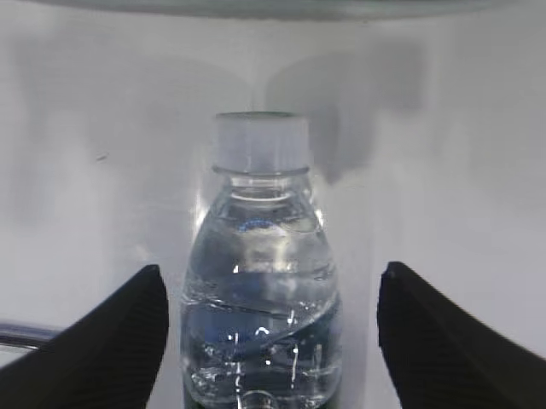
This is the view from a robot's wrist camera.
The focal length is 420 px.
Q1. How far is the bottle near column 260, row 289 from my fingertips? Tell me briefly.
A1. The fingertips are 1.6 centimetres from the bottle near column 260, row 289.

